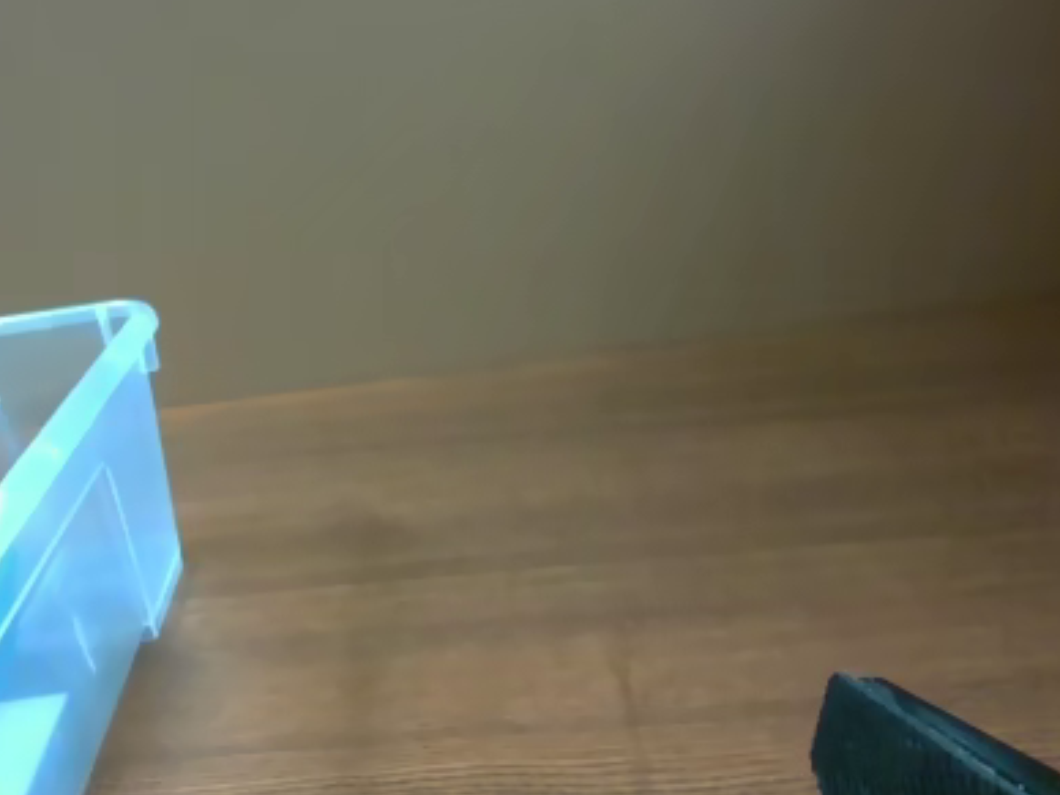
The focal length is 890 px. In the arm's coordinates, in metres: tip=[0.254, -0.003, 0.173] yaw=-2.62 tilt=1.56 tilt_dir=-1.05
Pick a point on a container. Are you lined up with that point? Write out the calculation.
Container: at (15, 394)
Spot straight below the gripper: below the picture
Gap right in the picture ≈ -0.214 m
Gap up in the picture ≈ 0.322 m
Picture right, in the arm's axes = (cos(yaw), sin(yaw)) = (cos(-2.62), sin(-2.62)) = (-0.867, -0.498)
Picture up, in the arm's axes = (-sin(yaw), cos(yaw)) = (0.498, -0.867)
Move = gap right × picture right + gap up × picture up = -0.214 × (-0.867, -0.498) + 0.322 × (0.498, -0.867) = (0.346, -0.173) m
New position = tip + move = (0.254, -0.003) + (0.346, -0.173) = (0.600, -0.176) m
Length of the move = √(0.346² + (-0.173)²) = 0.387 m
Lined up (within 0.02 m)? 0.387 ≥ 0.02, so no
